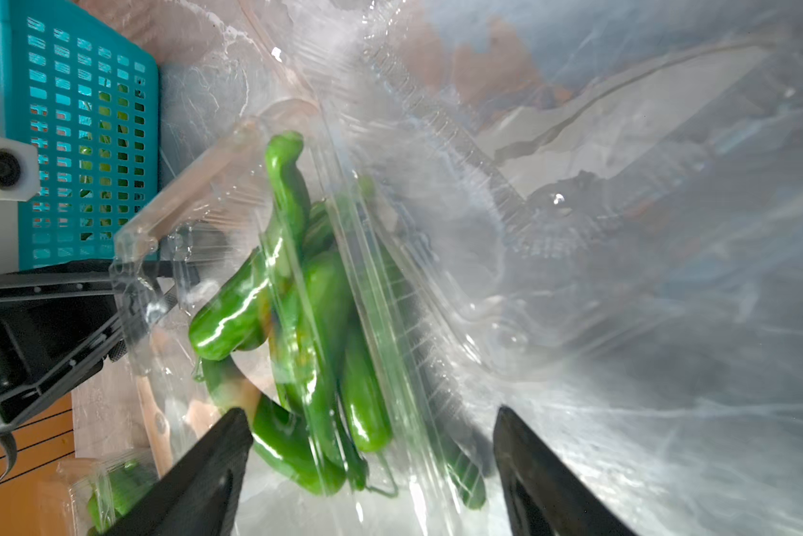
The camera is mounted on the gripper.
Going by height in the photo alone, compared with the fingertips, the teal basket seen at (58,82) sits higher.
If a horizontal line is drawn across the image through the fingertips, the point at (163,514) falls below it.
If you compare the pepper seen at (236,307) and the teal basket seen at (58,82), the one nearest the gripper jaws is the pepper.
